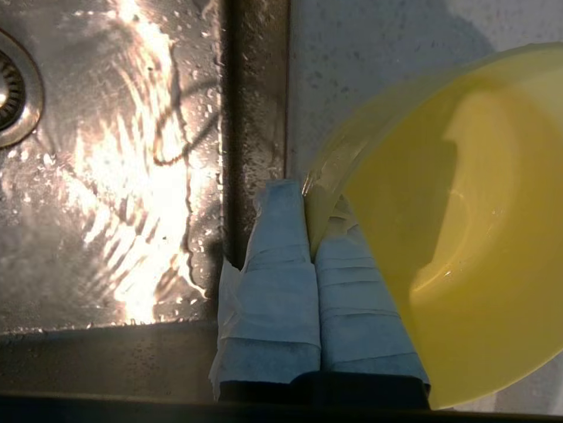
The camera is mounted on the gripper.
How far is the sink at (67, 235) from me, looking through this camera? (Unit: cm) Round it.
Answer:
about 41 centimeters
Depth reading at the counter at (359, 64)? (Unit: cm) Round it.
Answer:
about 21 centimeters
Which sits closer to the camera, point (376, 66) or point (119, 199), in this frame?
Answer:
point (376, 66)
